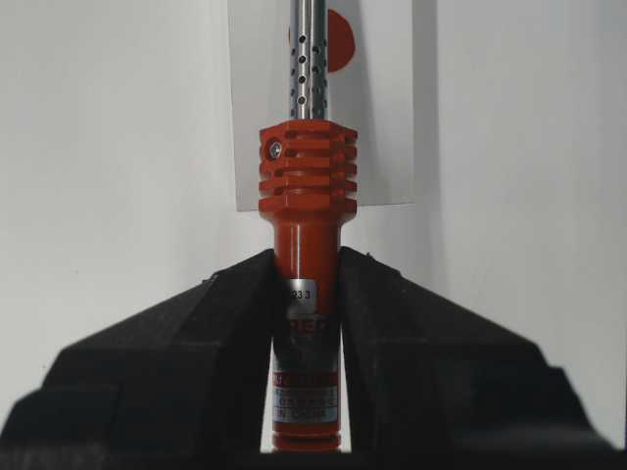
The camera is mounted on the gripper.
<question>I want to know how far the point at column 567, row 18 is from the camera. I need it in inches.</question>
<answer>8.4 inches</answer>
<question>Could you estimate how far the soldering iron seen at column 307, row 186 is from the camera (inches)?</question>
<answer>5.8 inches</answer>
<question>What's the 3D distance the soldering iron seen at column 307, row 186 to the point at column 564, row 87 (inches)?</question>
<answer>4.6 inches</answer>
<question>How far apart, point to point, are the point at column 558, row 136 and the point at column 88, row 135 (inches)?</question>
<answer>6.1 inches</answer>
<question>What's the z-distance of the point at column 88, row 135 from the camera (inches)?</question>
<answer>7.8 inches</answer>
